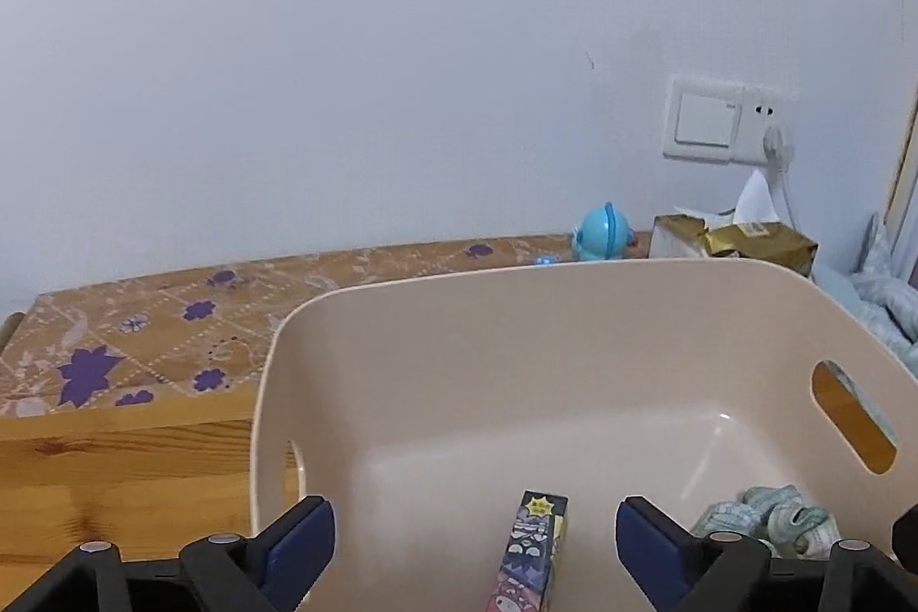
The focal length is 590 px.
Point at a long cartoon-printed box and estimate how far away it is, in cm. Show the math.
Position in the image: (522, 580)
Endpoints: (497, 576), (548, 592)
Size in the image = √((548 − 497)² + (592 − 576)²) = 53 px
True size ≈ 2.5 cm
Depth = focal length × true size / size in the image = 590 × 2.5 / 53 = 27.8 cm
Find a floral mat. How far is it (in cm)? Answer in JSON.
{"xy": [162, 331], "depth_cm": 45.8}
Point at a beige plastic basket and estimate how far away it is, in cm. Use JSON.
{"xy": [542, 291], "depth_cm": 31.1}
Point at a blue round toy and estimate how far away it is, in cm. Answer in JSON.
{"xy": [605, 236], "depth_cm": 49.5}
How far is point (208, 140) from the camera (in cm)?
47.0
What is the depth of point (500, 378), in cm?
33.7
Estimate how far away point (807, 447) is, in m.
0.317
